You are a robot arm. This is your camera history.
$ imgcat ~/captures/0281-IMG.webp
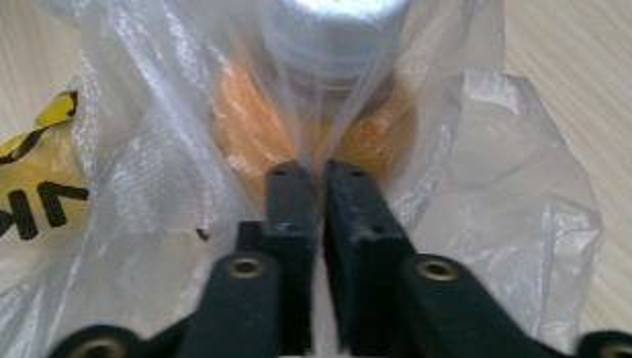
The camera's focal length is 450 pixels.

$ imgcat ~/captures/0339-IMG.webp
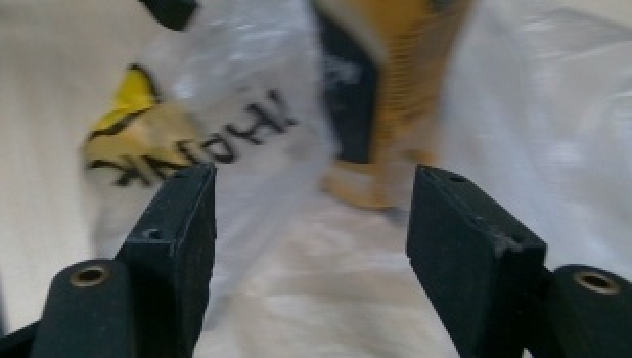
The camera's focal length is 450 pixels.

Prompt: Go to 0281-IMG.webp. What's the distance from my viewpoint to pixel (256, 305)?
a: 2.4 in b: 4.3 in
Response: a

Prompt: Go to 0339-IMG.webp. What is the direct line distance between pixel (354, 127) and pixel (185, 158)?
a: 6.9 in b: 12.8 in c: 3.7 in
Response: c

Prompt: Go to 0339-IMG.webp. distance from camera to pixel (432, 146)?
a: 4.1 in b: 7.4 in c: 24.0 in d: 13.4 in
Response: b

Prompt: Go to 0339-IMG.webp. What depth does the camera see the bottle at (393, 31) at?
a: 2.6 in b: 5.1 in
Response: b

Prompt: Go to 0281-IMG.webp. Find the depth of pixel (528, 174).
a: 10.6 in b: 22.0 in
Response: a

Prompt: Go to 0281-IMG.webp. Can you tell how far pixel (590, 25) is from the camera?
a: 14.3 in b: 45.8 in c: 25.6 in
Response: a

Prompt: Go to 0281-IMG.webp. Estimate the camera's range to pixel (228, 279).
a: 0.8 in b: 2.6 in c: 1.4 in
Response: b

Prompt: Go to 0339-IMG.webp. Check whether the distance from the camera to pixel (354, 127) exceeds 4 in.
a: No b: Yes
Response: b

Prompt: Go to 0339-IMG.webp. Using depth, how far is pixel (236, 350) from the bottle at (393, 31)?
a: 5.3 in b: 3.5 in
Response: a

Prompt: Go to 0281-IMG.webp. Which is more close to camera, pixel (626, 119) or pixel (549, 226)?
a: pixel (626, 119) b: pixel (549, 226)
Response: b

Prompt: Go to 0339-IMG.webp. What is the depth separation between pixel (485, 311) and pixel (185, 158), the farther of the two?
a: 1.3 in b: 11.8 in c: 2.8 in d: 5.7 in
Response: d

